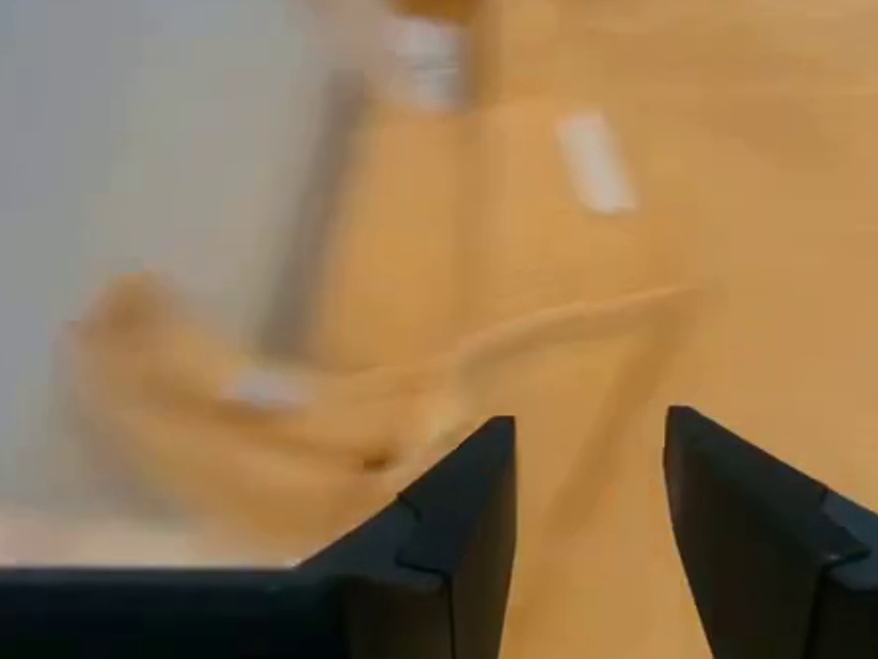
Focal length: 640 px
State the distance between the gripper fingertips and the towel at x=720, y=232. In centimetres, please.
That's about 21.7cm.

